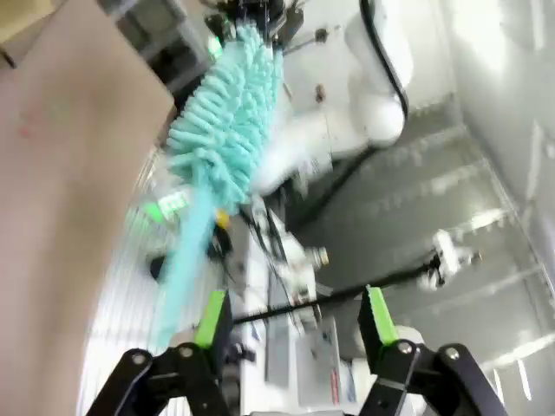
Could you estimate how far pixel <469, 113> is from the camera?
about 2.87 m

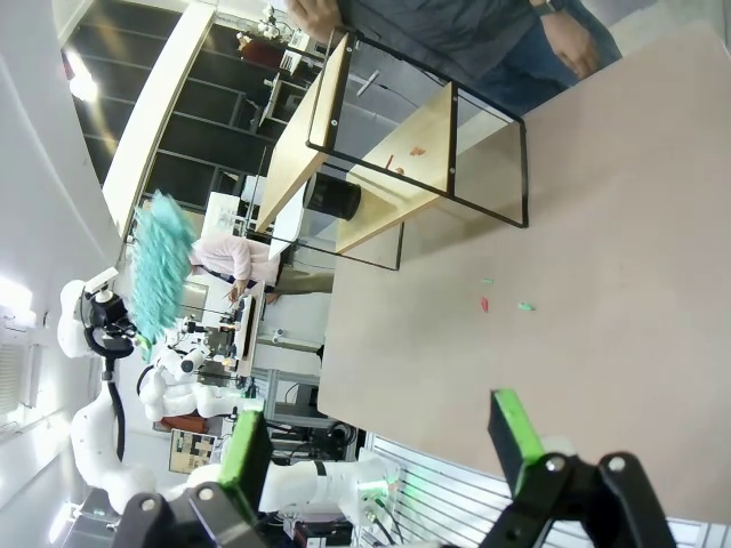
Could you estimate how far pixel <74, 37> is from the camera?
about 4.29 m

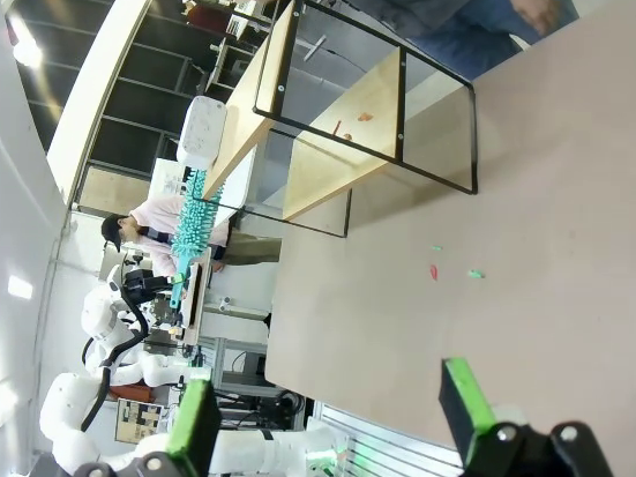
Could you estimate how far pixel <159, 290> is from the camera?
about 1.06 m

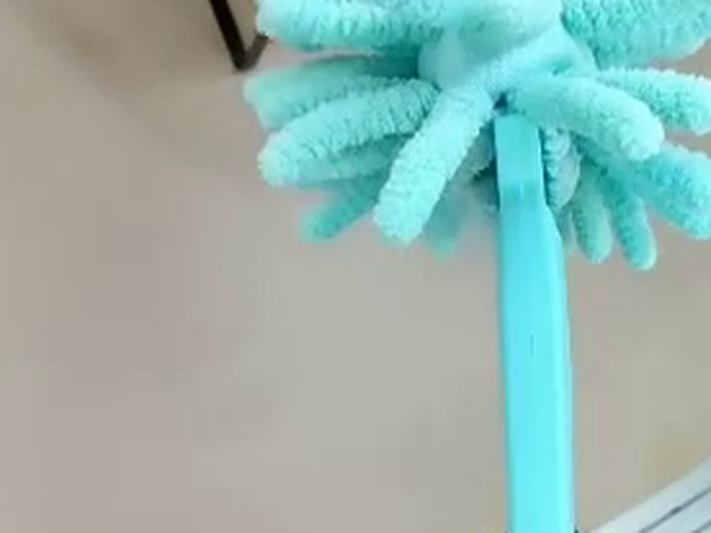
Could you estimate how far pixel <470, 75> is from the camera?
about 0.14 m

